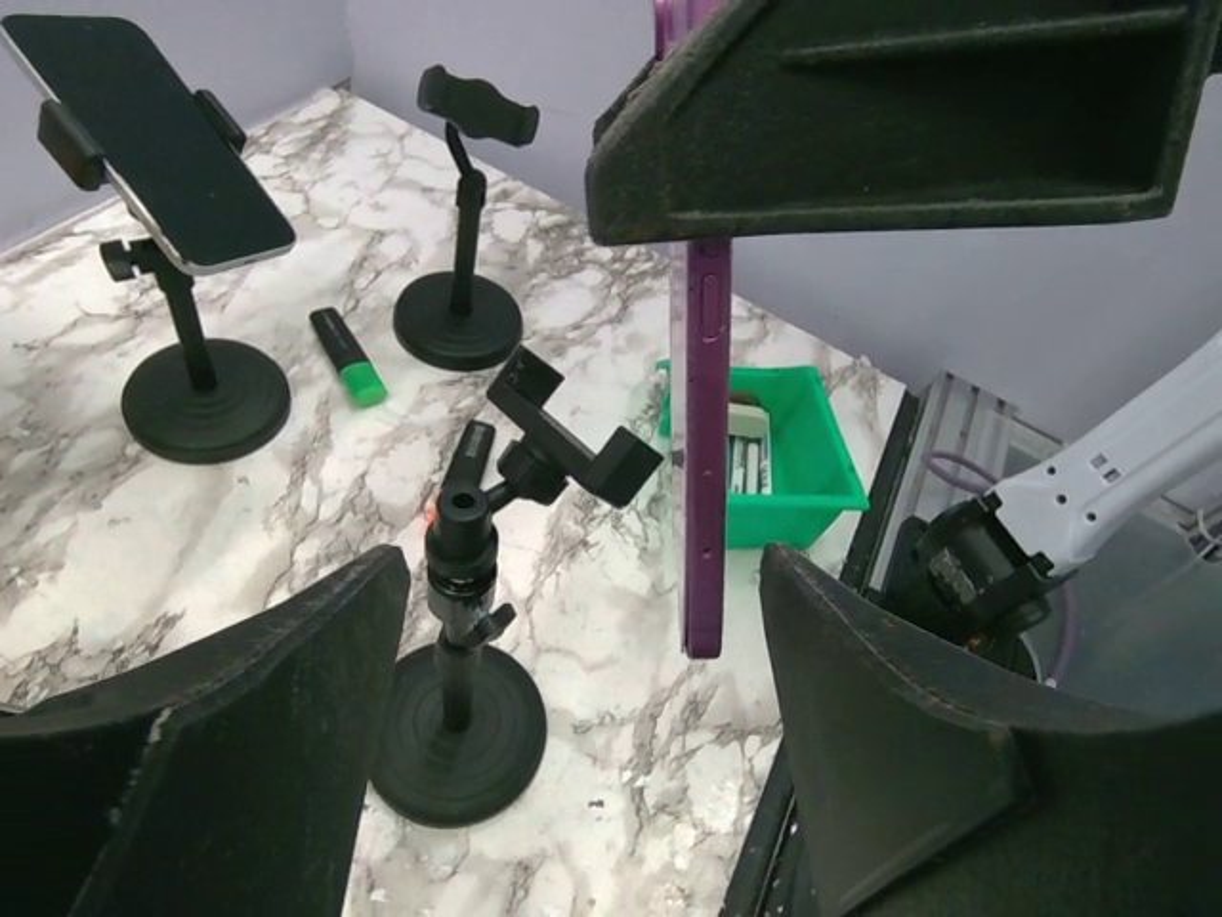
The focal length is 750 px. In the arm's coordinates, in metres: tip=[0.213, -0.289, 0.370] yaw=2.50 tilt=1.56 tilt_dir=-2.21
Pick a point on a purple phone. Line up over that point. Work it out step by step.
Purple phone: at (697, 262)
Going straight down, the gripper lands at: (468, 893)
Offset right in the picture ≈ 0.009 m
Offset up in the picture ≈ 0.027 m
Picture right, in the arm's axes = (cos(yaw), sin(yaw)) = (cos(2.50), sin(2.50)) = (-0.801, 0.598)
Picture up, in the arm's axes = (-sin(yaw), cos(yaw)) = (-0.598, -0.801)
Move = offset right × picture right + offset up × picture up = 0.009 × (-0.801, 0.598) + 0.027 × (-0.598, -0.801) = (-0.023, -0.016) m
Goal = tip + move = (0.213, -0.289) + (-0.023, -0.016) = (0.190, -0.305) m
Length of the move = √((-0.023)² + (-0.016)²) = 0.028 m
Already lined up (within 0.02 m)? 0.028 ≥ 0.02, so no
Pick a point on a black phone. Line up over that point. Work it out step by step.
Black phone: at (184, 182)
Going straight down, the gripper lands at: (468, 893)
Offset right in the picture ≈ -0.192 m
Offset up in the picture ≈ 0.269 m
Picture right, in the arm's axes = (cos(yaw), sin(yaw)) = (cos(2.50), sin(2.50)) = (-0.801, 0.598)
Picture up, in the arm's axes = (-sin(yaw), cos(yaw)) = (-0.598, -0.801)
Move = offset right × picture right + offset up × picture up = -0.192 × (-0.801, 0.598) + 0.269 × (-0.598, -0.801) = (-0.007, -0.330) m
Goal = tip + move = (0.213, -0.289) + (-0.007, -0.330) = (0.206, -0.619) m
Length of the move = √((-0.007)² + (-0.330)²) = 0.330 m
Already lined up (within 0.02 m)? 0.330 ≥ 0.02, so no
